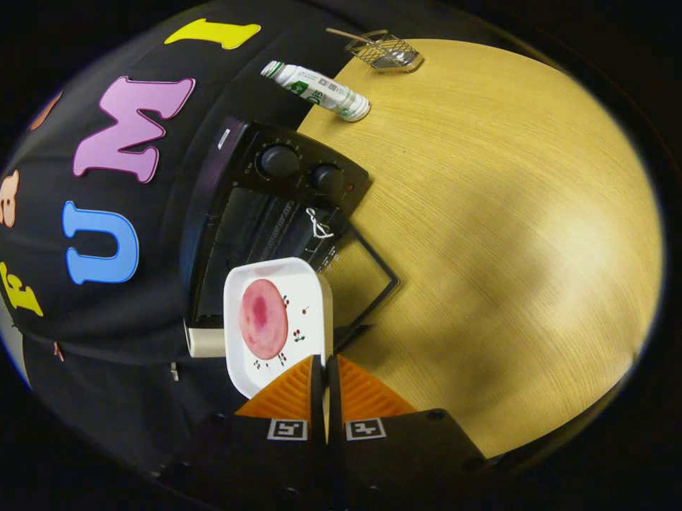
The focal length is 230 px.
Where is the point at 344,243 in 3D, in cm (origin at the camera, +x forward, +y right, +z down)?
(35.0, 0.6, -2.2)

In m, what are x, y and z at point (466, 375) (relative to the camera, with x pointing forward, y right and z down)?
(0.188, 0.135, 0.143)

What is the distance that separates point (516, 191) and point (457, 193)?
2.82 inches

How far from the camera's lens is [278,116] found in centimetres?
53.5

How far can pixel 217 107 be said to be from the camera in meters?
0.432

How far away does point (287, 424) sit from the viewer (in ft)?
0.195

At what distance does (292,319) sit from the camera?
17.8 cm

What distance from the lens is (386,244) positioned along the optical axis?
0.296 metres

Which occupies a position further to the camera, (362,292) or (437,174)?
(362,292)

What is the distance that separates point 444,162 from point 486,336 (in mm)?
229

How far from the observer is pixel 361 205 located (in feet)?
1.104

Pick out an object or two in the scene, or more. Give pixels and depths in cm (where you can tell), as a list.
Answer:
- black toaster oven (293, 167): 21.8 cm
- white square plate (302, 283)
- small wire basket (383, 52)
- white cord (317, 226)
- wooden table (506, 213): 18.7 cm

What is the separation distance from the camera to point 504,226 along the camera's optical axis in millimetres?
188

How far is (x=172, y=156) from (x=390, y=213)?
58.9cm

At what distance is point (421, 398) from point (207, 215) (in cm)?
34.3

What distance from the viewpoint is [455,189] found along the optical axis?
23.2 centimetres

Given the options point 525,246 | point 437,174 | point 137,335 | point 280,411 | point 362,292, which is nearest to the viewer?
point 280,411

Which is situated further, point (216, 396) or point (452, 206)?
point (216, 396)
